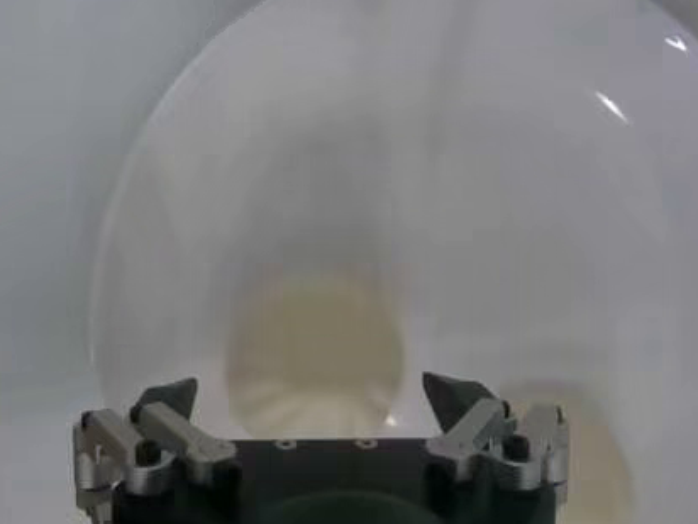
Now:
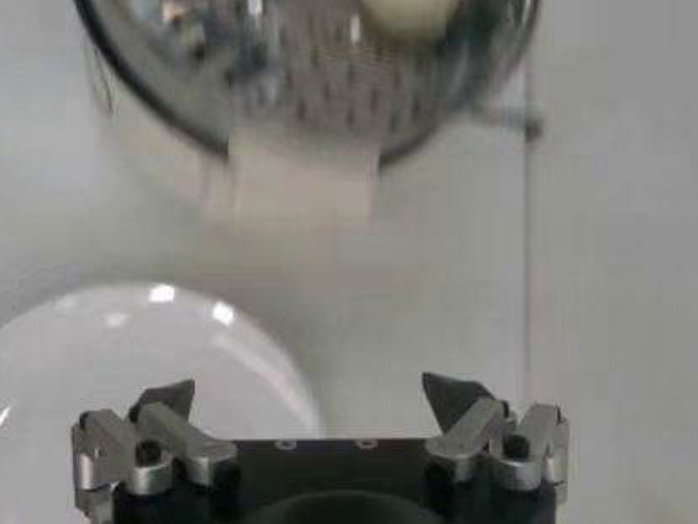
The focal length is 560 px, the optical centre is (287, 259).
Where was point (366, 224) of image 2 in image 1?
out of view
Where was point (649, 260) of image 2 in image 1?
out of view
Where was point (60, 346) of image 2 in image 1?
[290, 97]
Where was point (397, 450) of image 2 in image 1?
on the gripper
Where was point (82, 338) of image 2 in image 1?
[324, 75]
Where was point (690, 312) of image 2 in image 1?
out of view
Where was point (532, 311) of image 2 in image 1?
out of view
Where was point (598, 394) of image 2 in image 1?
out of view
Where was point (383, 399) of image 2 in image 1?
out of view
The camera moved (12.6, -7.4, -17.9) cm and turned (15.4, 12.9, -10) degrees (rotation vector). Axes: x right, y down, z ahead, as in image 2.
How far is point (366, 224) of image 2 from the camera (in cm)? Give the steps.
In image 1: out of view, so can't triangulate
Depth by eye ≈ 53.3 cm
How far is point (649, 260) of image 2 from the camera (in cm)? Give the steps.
In image 1: out of view, so can't triangulate
Depth by eye ≈ 45.9 cm
